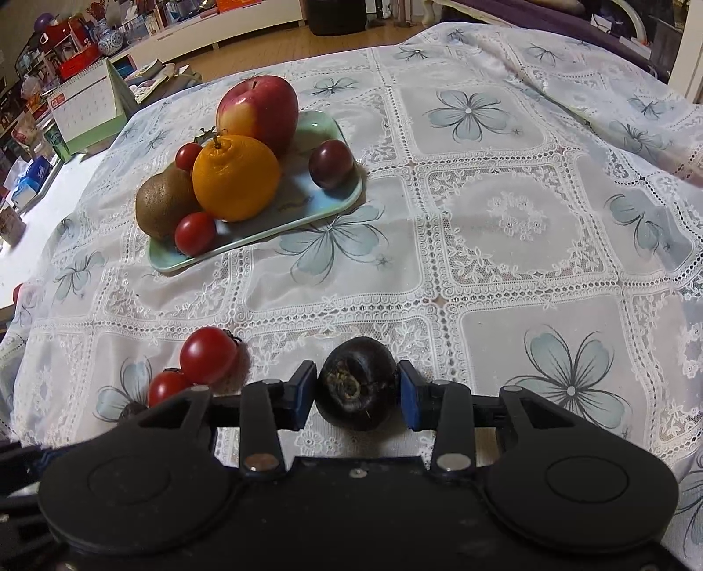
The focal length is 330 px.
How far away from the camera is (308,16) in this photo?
163.4 cm

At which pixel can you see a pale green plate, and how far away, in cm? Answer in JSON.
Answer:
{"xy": [246, 239], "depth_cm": 23.3}

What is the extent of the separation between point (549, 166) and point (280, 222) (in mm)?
232

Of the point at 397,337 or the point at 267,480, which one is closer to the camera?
the point at 267,480

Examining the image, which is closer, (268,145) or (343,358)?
(343,358)

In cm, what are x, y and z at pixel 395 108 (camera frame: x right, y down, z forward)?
(3.5, -18.2, 28.8)

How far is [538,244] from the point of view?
200mm

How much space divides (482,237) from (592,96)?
1.161ft

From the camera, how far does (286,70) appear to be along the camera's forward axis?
0.433 meters

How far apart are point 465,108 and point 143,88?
0.964 metres

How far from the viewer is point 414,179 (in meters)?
0.244

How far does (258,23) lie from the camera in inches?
72.69

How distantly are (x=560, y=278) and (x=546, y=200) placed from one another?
7.2 cm

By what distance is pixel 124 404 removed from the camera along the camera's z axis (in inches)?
6.81

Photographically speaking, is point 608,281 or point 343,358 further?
point 608,281

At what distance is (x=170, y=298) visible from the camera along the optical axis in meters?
0.223

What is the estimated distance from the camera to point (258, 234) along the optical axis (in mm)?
233

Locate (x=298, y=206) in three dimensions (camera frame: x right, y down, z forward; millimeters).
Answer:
(-50, -68, 254)

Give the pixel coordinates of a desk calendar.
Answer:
(88, 109)
